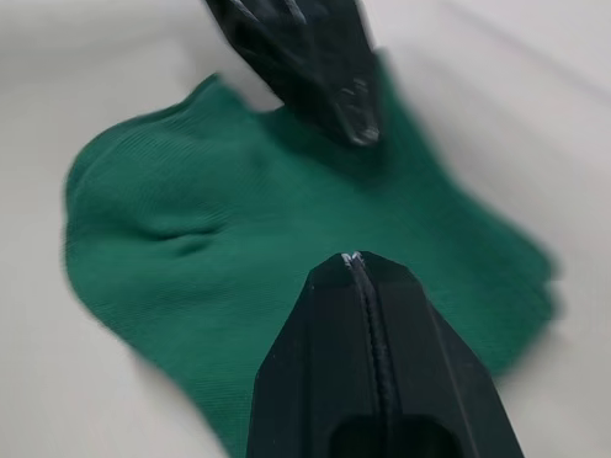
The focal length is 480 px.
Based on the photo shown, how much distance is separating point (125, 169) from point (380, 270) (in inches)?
3.04

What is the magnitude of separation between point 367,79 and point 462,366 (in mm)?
67

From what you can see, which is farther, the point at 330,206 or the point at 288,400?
the point at 330,206

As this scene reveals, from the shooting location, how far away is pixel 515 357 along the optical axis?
0.10 metres

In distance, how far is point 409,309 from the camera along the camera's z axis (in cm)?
7.1

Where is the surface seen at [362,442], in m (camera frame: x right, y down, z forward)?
(0.007, 0.026, 0.060)

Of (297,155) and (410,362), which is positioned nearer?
(410,362)

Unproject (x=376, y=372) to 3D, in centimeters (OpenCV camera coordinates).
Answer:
(0.9, 1.9, 6.3)

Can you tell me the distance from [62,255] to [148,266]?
0.04 meters

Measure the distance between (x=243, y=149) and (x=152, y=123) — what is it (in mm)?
27

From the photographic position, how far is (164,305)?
10.9 cm

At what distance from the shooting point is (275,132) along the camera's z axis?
0.14 metres

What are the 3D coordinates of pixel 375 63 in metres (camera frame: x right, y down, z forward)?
(0.016, -0.037, 0.108)

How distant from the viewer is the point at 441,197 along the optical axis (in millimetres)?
122

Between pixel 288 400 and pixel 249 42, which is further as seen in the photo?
pixel 249 42

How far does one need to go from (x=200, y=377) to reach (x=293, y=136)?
72mm

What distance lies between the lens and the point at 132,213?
121 millimetres

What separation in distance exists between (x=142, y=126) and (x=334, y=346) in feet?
0.32

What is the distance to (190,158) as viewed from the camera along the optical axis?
127 millimetres

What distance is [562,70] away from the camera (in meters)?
0.19

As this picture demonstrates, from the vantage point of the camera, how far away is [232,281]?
0.11m
